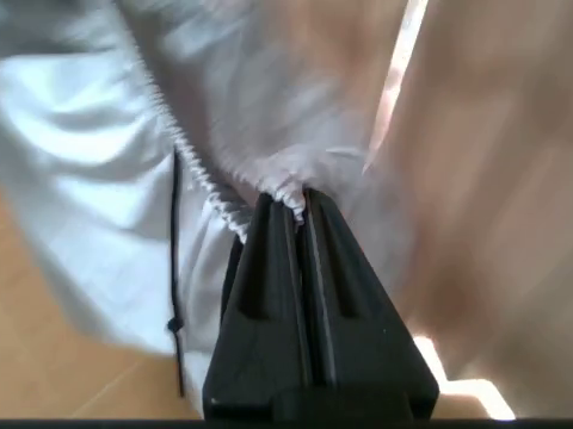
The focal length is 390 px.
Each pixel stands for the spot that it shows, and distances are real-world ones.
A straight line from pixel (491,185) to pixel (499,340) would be 500 mm long.
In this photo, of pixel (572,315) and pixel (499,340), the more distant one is pixel (499,340).
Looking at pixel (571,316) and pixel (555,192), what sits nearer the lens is pixel (555,192).
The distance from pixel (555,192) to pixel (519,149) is 106 mm.
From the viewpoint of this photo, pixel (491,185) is 760 mm away.
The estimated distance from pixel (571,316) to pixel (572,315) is 4 mm.
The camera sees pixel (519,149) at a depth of 687 mm.
